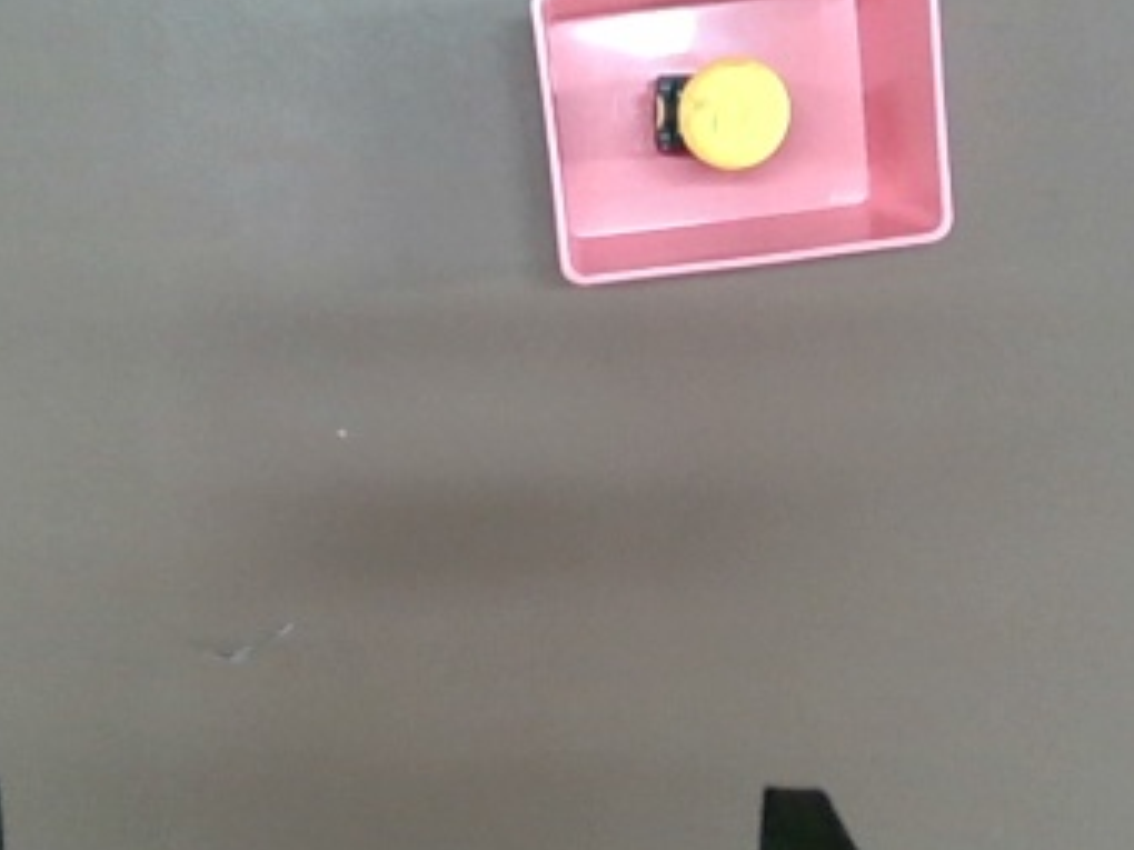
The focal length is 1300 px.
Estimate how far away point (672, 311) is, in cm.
54.7
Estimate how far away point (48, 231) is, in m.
0.536
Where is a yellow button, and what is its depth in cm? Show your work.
Location: (732, 105)
Edge pixels: (678, 113), (788, 113)
Span in the image = 788 - 678 = 110 px
Actual span ≈ 3.8 cm
Depth = focal length * actual span / span in the image = 1300 * 3.8 / 110 = 44.9 cm
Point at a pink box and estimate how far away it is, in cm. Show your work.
Location: (845, 15)
Edge pixels: (549, 133), (940, 88)
Span in the image = sqrt((940 - 549)^2 + (133 - 88)^2) = 394 px
Actual span ≈ 15.2 cm
Depth = focal length * actual span / span in the image = 1300 * 15.2 / 394 = 50.2 cm
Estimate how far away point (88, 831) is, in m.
0.584
